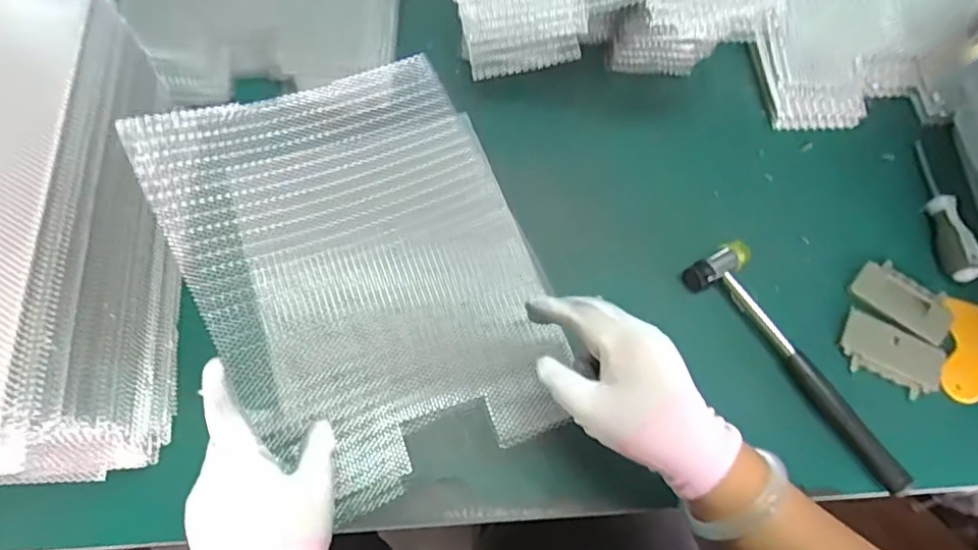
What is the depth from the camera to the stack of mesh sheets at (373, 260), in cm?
45.2
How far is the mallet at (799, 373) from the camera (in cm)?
50.1
